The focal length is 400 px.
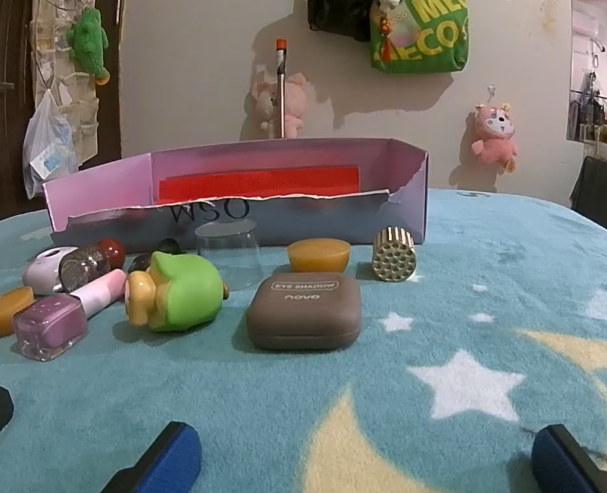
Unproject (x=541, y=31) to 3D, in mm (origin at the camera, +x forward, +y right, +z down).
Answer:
(1159, 833, -865)

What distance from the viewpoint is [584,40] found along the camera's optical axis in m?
1.137

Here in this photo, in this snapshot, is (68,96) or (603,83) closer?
(68,96)

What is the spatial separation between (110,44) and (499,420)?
66.21 inches

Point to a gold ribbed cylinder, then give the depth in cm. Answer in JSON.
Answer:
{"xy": [395, 252], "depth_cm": 21.8}

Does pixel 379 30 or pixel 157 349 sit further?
pixel 379 30

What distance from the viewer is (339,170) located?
1.548 feet

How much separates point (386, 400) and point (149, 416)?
0.271 feet

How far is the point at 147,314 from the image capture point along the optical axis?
16.9 cm

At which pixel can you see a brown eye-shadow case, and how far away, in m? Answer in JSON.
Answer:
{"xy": [305, 311], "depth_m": 0.158}

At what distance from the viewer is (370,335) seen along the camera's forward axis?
16.6 centimetres

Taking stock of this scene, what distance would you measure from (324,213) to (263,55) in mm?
1268

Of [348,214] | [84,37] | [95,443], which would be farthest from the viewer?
[84,37]

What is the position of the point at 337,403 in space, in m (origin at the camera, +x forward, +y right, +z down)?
(0.126, 0.011, 0.052)

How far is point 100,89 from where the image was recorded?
1.282m

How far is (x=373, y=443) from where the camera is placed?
0.347 ft

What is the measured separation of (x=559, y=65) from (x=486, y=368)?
1565 mm

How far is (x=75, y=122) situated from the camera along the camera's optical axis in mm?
1117

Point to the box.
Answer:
(235, 195)

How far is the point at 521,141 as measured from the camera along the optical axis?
130.5 cm
